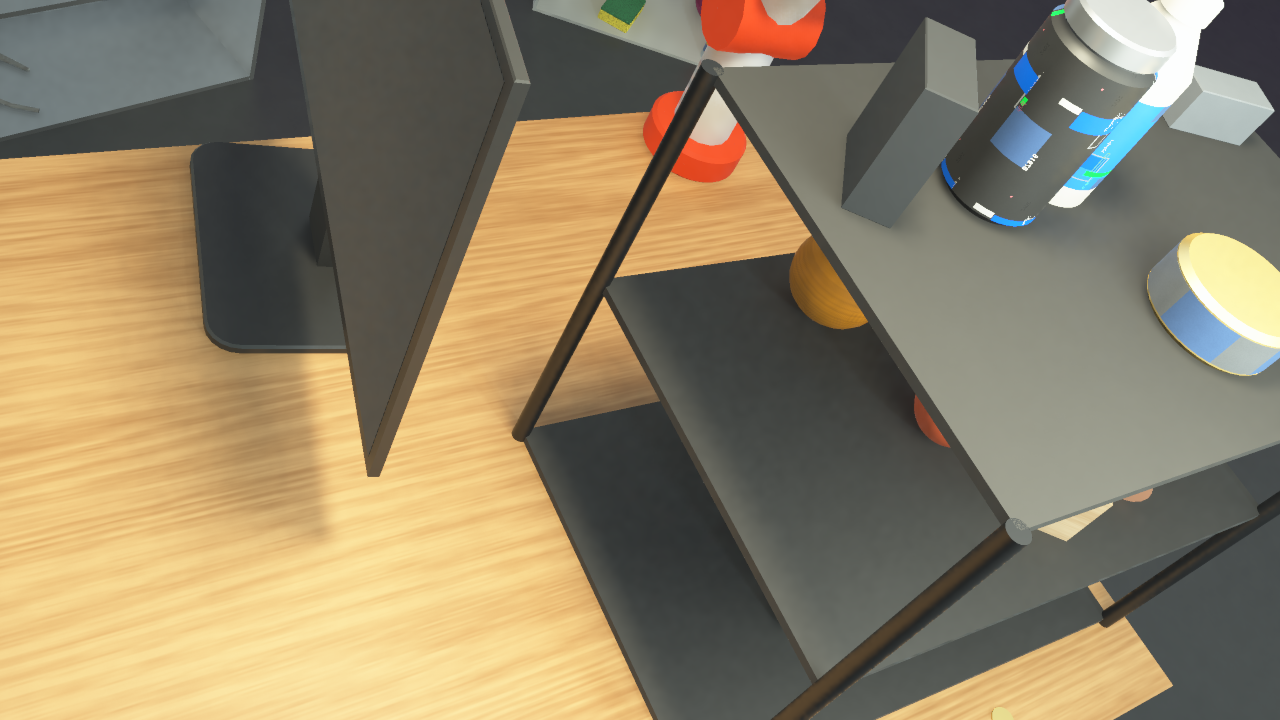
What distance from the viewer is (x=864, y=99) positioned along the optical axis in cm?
71.4

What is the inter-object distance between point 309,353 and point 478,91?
1.366 feet

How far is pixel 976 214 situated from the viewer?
2.229 ft

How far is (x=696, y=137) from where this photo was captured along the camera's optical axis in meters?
1.21

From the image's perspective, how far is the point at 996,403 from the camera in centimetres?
59.0

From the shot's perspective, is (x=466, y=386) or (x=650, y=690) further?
(x=466, y=386)

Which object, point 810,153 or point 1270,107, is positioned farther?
point 1270,107

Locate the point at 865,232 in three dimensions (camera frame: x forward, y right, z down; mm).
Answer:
(635, 121, -68)

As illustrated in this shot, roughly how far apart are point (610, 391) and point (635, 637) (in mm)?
229

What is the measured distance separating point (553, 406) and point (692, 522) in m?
0.15

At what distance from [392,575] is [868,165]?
0.45m

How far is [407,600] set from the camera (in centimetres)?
83.3

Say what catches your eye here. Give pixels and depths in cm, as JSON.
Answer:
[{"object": "jar", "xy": [1057, 106], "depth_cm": 61.8}, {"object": "box", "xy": [1219, 107], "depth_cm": 82.7}]

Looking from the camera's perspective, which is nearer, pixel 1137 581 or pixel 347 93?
pixel 347 93

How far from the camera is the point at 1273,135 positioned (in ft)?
11.17

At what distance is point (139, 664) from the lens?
742 millimetres

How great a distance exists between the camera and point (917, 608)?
59.5 centimetres

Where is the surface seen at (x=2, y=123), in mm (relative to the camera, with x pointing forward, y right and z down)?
(1784, -959, -356)
